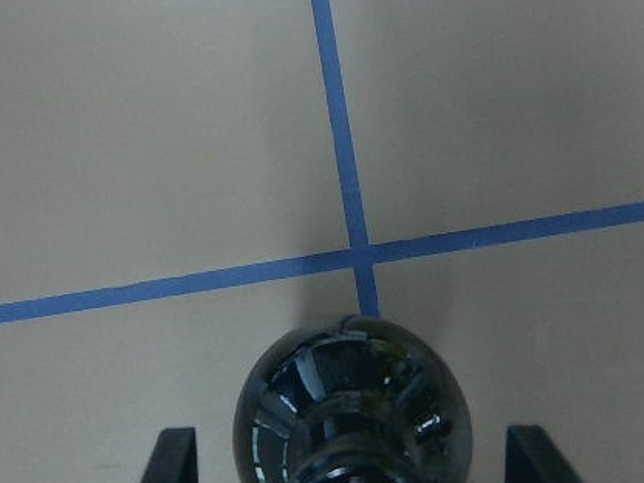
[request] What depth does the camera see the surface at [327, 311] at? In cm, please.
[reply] 37.5 cm
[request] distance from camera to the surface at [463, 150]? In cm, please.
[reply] 38.0 cm
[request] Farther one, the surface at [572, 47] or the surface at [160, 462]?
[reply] The surface at [572, 47]
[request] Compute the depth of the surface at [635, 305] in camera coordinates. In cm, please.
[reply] 37.0 cm
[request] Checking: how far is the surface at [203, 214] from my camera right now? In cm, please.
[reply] 38.2 cm
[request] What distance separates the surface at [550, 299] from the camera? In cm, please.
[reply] 37.2 cm
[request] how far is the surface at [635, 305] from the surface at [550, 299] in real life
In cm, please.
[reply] 4.2 cm
